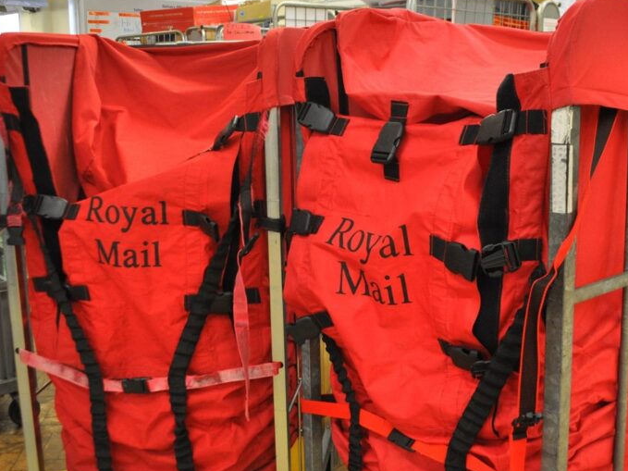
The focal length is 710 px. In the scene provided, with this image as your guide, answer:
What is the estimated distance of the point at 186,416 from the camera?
215 centimetres

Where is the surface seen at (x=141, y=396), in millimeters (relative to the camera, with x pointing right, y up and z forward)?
(-518, -481, 2153)

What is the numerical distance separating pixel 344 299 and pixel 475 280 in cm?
37

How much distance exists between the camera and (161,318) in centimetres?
211

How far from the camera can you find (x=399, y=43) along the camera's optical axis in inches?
77.0

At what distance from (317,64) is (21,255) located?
1.17 m

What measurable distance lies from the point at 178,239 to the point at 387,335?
2.28ft

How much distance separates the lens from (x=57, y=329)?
2.21 metres

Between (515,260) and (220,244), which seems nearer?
(515,260)

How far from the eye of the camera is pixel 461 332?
1574mm

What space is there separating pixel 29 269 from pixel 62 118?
48cm

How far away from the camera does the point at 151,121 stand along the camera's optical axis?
7.57 feet

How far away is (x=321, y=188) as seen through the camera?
6.04 feet

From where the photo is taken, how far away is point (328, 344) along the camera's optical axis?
1.86m

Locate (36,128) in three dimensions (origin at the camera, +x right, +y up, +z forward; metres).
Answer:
(-0.83, 0.32, 2.13)

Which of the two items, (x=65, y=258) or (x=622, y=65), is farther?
(x=65, y=258)

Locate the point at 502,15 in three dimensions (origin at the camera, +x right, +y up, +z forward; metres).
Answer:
(1.02, 1.19, 3.78)

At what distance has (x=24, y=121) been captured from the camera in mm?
2125

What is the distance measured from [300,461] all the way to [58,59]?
4.94 ft

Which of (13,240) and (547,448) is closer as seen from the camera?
(547,448)

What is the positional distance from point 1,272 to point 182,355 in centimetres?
235
